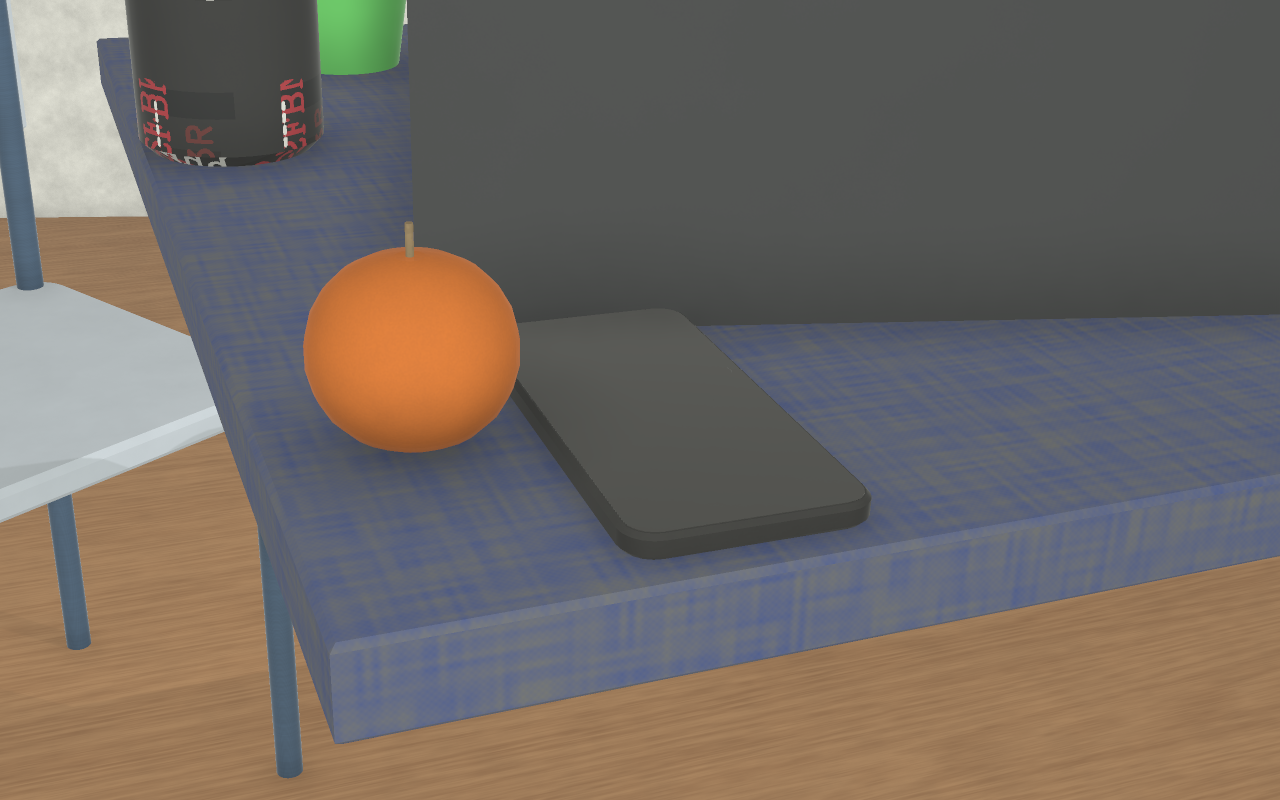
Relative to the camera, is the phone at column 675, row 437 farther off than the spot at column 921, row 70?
No
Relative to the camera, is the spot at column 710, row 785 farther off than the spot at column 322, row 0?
Yes
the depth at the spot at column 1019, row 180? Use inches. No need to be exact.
23 inches
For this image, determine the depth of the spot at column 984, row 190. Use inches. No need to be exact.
23 inches
